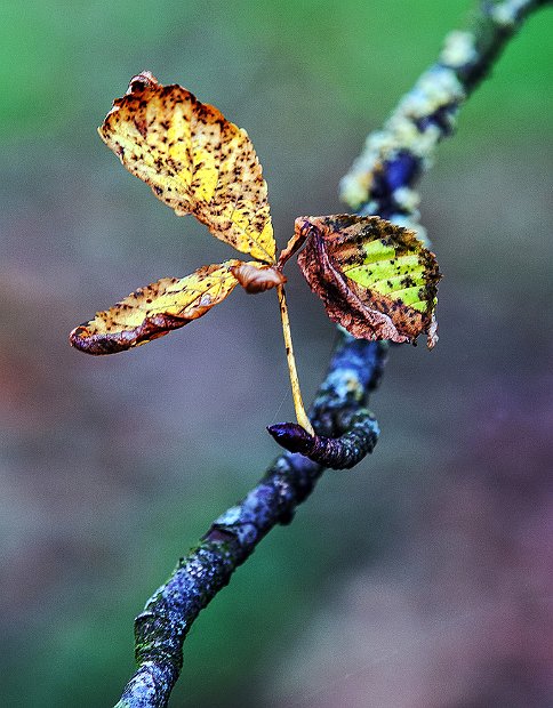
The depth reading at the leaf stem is 0.245 metres.
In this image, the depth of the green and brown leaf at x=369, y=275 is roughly 0.252 metres.
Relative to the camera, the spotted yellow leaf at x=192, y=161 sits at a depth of 0.248 metres.
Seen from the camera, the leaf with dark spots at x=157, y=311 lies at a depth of 0.241 metres.
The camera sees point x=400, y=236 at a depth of 0.255 metres.
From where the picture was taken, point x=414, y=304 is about 0.251 metres away.
